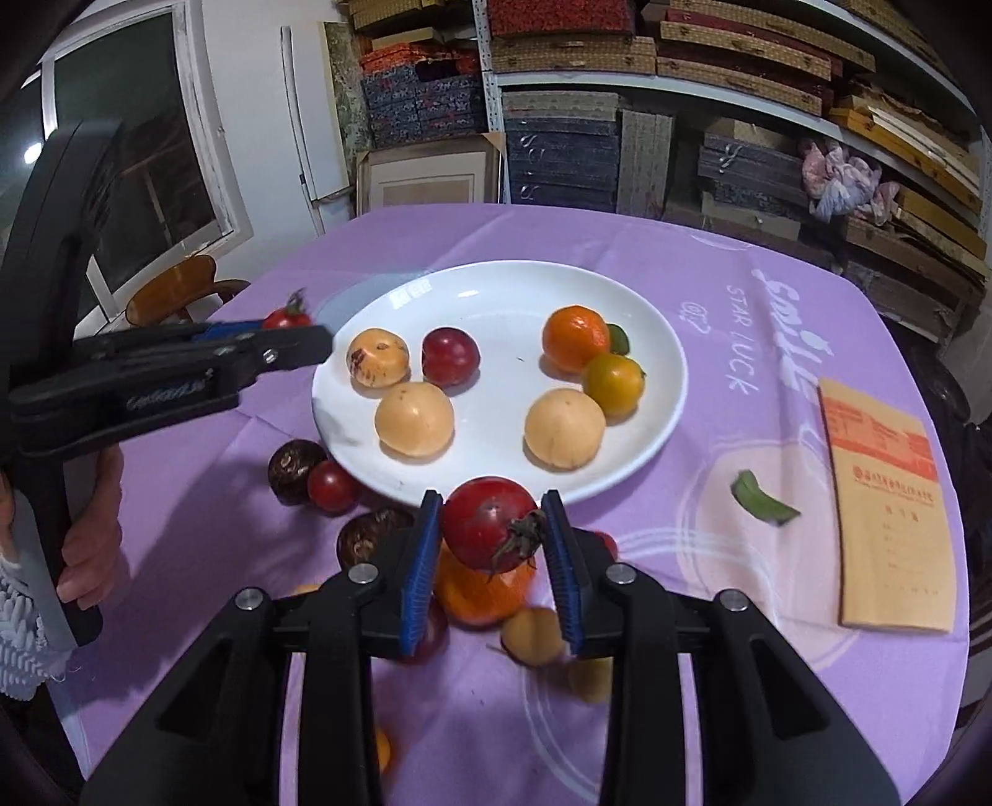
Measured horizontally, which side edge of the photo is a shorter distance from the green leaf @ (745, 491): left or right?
right

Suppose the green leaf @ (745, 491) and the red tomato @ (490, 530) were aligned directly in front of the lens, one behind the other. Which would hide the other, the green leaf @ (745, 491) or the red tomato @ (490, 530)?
the red tomato

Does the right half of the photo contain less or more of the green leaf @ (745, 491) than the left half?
more

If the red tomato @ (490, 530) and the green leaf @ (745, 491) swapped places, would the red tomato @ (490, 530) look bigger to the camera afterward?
no

